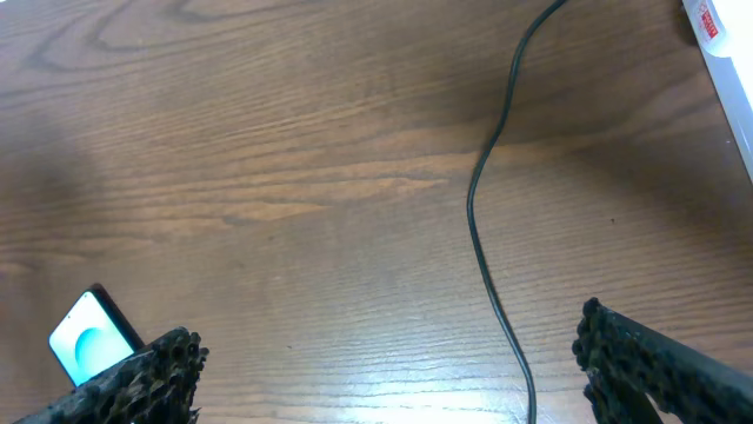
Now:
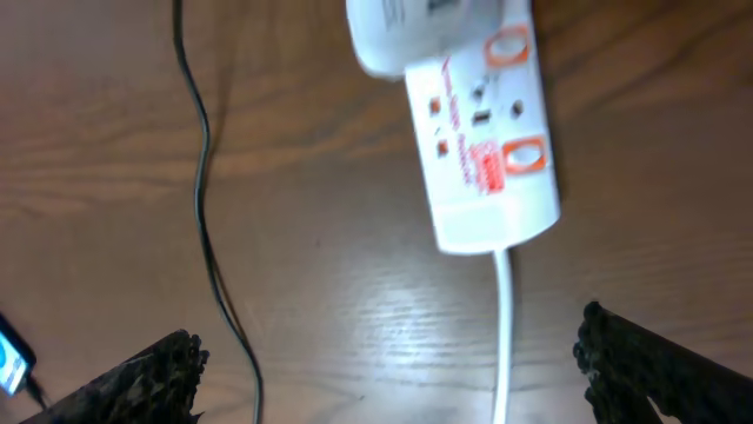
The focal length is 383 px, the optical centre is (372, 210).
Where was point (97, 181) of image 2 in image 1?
[338, 181]
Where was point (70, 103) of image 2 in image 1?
[323, 111]
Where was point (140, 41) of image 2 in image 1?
[418, 58]
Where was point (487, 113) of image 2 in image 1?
out of view
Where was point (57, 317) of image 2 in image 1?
[237, 342]
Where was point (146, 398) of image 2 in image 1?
on the gripper
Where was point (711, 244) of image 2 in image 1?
out of view
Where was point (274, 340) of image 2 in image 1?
[555, 334]
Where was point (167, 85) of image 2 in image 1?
[443, 90]
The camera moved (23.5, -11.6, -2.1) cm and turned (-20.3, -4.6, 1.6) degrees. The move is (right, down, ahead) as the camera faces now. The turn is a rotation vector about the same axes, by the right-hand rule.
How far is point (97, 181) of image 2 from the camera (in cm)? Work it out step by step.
Match in image 1: (338, 181)
Lens distortion: small
With the camera's turn undone = (338, 181) rotated by (20.3, 4.6, -1.6) degrees = (364, 35)
Parallax in x = 364 - 97 = 267 px
Pixels from centre = 364 - 372 = -8 px
Depth = (focal length * move right - pixels from centre * move ahead) / parallax = (383 * 23.5 - (-8) * (-2.1)) / 267 = (9000.5 - 16.8) / 267 = 8983.7 / 267 = 33.6 cm
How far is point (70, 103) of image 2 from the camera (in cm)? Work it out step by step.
Match in image 1: (323, 111)
Lens distortion: small
With the camera's turn undone = (323, 111) rotated by (20.3, 4.6, -1.6) degrees = (343, -53)
Parallax in x = 343 - 70 = 273 px
Pixels from centre = 343 - 372 = -29 px
Depth = (focal length * move right - pixels from centre * move ahead) / parallax = (383 * 23.5 - (-29) * (-2.1)) / 273 = (9000.5 - 60.9) / 273 = 8939.6 / 273 = 32.7 cm
